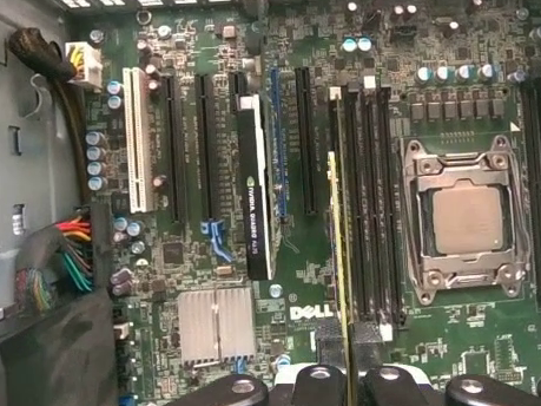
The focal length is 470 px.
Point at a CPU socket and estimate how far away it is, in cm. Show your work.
Pixel: (466, 233)
Opposite edges: (460, 153), (470, 287)
Size in the image = √((470 − 460)² + (287 − 153)²) = 134 px
Actual size ≈ 8.4 cm
Distance = focal length × actual size ÷ size in the image = 470 × 8.4 ÷ 134 = 29.5 cm
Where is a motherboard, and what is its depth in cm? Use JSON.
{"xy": [356, 159], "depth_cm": 29.1}
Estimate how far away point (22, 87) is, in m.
0.237
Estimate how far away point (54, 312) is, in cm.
20.9
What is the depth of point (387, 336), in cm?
27.4
